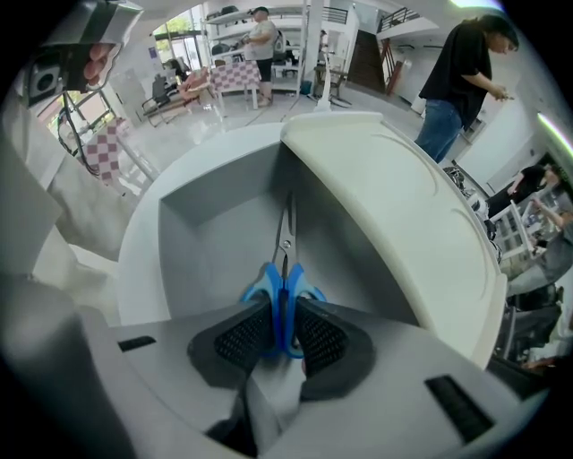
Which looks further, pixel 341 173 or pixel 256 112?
pixel 256 112

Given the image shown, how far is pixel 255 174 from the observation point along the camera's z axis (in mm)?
122

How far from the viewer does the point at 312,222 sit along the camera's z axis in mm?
128

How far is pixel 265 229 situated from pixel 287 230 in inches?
0.88

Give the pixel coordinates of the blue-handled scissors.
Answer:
(283,290)

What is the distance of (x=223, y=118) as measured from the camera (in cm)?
150.8

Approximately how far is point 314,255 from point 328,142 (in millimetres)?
96

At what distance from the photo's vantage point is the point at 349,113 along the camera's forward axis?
9.6cm

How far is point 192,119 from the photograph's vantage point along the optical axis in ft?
5.407

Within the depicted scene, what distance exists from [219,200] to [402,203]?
0.498 feet

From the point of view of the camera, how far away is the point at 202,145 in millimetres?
209

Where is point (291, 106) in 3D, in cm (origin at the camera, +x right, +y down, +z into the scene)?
(7.9, -198.7, 167.4)

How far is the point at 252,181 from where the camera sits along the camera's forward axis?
0.126 meters

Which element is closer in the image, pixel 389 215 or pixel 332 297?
pixel 389 215

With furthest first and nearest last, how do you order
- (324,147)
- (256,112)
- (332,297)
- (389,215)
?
1. (256,112)
2. (332,297)
3. (324,147)
4. (389,215)

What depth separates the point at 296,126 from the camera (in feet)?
0.290

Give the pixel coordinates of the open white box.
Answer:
[203,234]

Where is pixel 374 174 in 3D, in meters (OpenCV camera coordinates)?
(0.060, -0.039, 0.078)

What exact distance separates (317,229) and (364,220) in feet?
0.204

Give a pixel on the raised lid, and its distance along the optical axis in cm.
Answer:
(394,212), 6.6 cm
